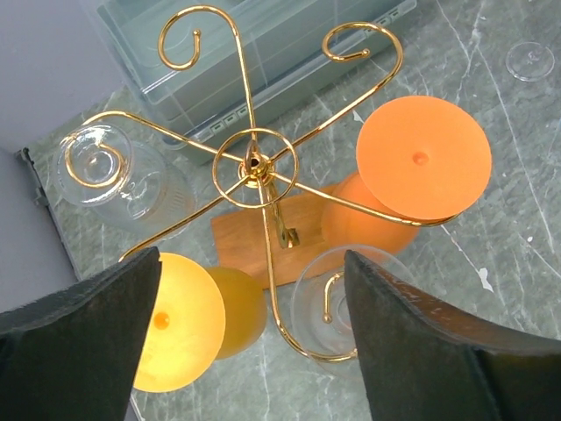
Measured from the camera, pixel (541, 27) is 23.7 inches away.
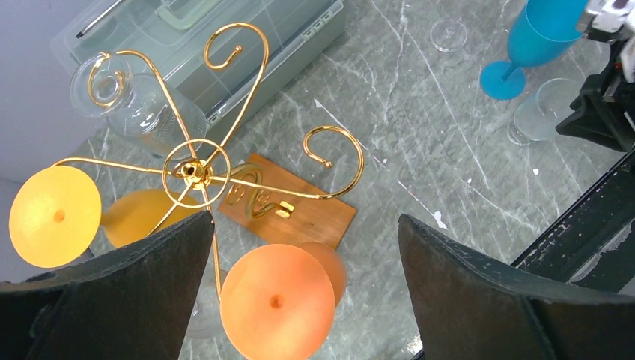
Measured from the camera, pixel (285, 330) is 8.0 inches away.
